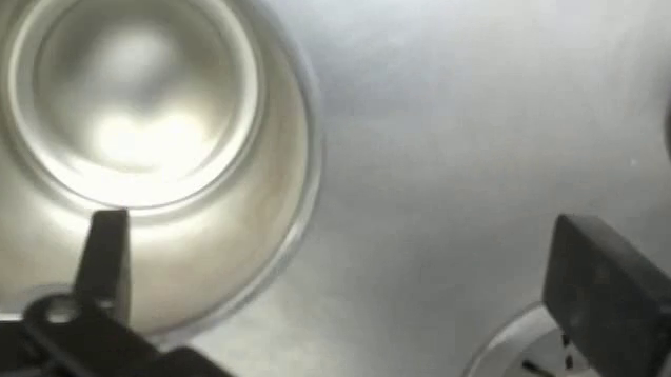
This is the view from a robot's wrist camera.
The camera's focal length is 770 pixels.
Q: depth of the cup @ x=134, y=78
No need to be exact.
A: 20 cm
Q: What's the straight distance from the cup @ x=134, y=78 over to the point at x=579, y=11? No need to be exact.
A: 14 cm
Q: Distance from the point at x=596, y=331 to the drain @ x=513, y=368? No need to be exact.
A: 12 cm
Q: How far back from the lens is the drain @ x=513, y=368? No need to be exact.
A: 27 cm
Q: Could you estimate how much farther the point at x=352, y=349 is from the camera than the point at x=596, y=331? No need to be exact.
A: 12 cm
